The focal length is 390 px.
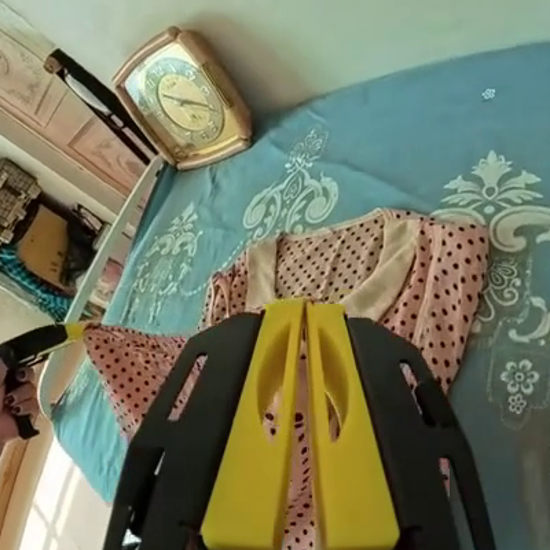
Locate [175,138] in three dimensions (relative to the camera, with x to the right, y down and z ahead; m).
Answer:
(-0.290, -0.398, 1.075)

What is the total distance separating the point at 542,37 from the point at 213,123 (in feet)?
2.47

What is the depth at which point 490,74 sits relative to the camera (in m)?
0.52

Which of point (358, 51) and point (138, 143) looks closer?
point (358, 51)

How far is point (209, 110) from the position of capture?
0.93m

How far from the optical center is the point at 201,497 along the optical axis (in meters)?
0.06

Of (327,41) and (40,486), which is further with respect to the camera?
(40,486)

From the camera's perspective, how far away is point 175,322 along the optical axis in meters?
0.77

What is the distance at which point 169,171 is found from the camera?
1146 millimetres

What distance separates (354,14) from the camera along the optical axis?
0.63 m

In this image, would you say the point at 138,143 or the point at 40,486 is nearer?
the point at 138,143

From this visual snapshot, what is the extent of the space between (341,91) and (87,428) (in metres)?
0.94

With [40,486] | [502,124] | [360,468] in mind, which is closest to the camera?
[360,468]

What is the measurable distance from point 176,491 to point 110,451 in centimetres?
77.0

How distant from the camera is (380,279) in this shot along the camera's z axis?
0.44 meters

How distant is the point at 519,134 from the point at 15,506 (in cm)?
350.8

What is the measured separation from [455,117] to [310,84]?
0.40 meters

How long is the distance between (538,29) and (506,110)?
20.0 centimetres

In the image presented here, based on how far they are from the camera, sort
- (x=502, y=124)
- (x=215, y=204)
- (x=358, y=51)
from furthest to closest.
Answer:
(x=215, y=204)
(x=358, y=51)
(x=502, y=124)

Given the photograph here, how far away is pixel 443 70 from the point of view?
0.60 m

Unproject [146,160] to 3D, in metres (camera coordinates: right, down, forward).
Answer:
(-0.468, -0.420, 1.345)

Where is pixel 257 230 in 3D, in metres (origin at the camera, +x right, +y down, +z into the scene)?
(-0.033, -0.085, 0.732)

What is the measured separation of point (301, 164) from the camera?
0.74m
